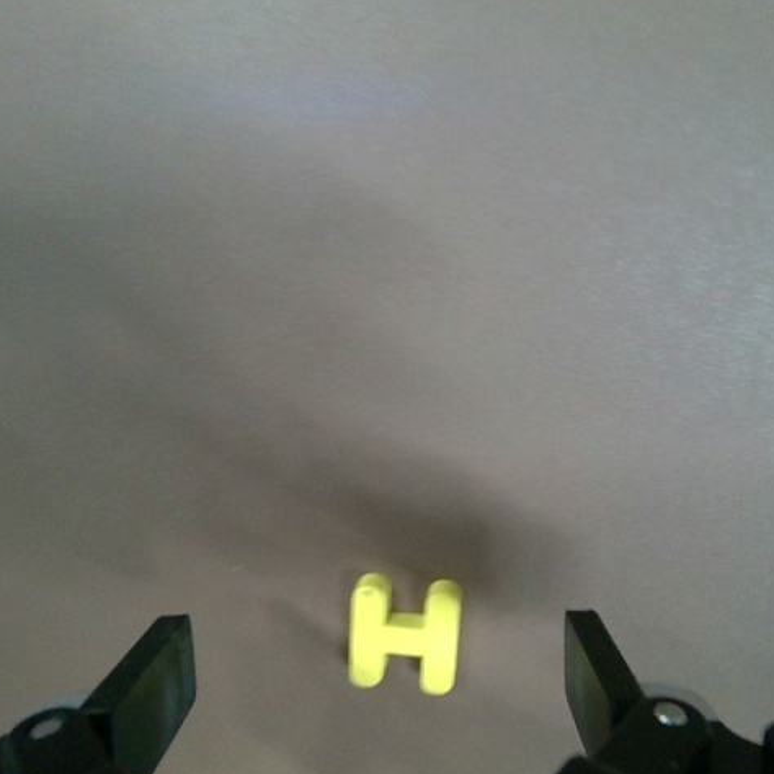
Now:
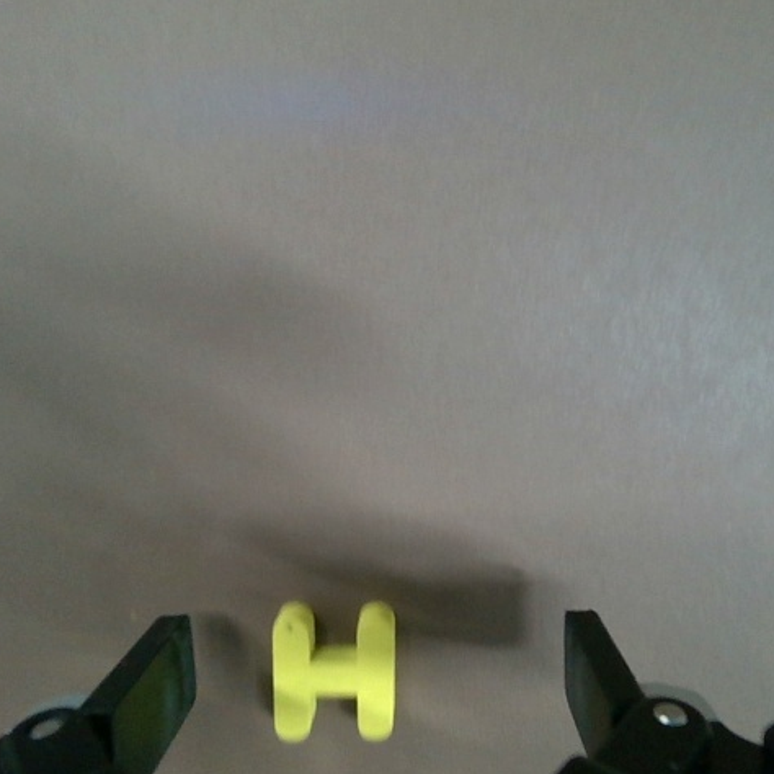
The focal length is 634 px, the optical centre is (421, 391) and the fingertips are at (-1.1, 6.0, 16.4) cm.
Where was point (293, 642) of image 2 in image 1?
[369, 605]
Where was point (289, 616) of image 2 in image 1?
[369, 583]
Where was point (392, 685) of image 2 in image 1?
[454, 649]
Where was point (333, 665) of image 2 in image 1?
[404, 628]
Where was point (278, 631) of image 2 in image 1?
[357, 594]
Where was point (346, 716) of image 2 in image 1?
[414, 671]
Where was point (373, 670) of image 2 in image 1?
[438, 636]
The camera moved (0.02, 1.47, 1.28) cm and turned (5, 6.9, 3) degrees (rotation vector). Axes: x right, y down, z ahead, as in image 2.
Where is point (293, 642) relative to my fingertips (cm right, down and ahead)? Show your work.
Match in image 1: (369, 605)
Lens distortion: small
With the camera's turn undone = (369, 605) rotated by (-5, -6.9, -3) degrees = (301, 678)
Parallax in y = 678 − 642 = 36 px
Pixels from centre = 678 − 391 = 287 px
Depth = (focal length × move down − pixels from centre × move ahead) / parallax = (634 × 1.47 − 287 × 1.28) / 36 = (931.98 − 367.36) / 36 = 564.62 / 36 = 15.7 cm
Right of the camera = (x − centre x) × depth / focal length = (293 − 421) × 15.7 / 634 = -3.2 cm
Down from the camera = (y − centre y) × depth / focal length = (642 − 391) × 15.7 / 634 = 6.2 cm
Offset = (right, down, depth) − fingertips = (-3.2, 6.2, 15.7) − (-1.1, 6.0, 16.4) = (-2.1, 0.2, -0.7) cm
Is that point where the fingertips would close? maybe
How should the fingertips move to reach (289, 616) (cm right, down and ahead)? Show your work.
Match in image 1: (369, 583)
Lens distortion: small
With the camera's turn undone = (369, 583) rotated by (-5, -6.9, -3) degrees = (300, 654)
Parallax in y = 654 − 616 = 38 px
Pixels from centre = 654 − 391 = 263 px
Depth = (focal length × move down − pixels from centre × move ahead) / parallax = (634 × 1.47 − 263 × 1.28) / 38 = (931.98 − 336.64) / 38 = 595.34 / 38 = 15.7 cm
Right of the camera = (x − centre x) × depth / focal length = (289 − 421) × 15.7 / 634 = -3.3 cm
Down from the camera = (y − centre y) × depth / focal length = (616 − 391) × 15.7 / 634 = 5.6 cm
Offset = (right, down, depth) − fingertips = (-3.3, 5.6, 15.7) − (-1.1, 6.0, 16.4) = (-2.2, -0.4, -0.7) cm
Is that point where the fingertips would close? maybe
